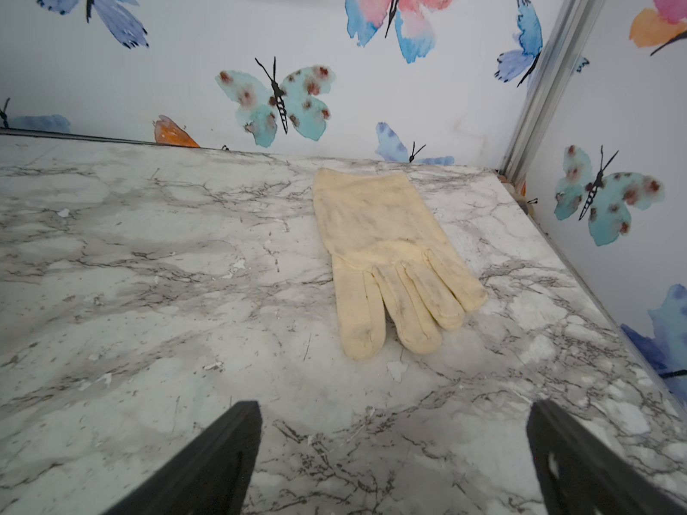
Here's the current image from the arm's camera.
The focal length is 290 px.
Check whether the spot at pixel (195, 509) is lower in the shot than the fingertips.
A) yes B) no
A)
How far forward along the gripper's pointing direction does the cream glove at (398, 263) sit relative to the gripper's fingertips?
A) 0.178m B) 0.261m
A)
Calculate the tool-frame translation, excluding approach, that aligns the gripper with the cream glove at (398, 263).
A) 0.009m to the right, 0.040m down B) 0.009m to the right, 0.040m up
A)
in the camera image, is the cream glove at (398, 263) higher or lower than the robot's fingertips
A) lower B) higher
B)
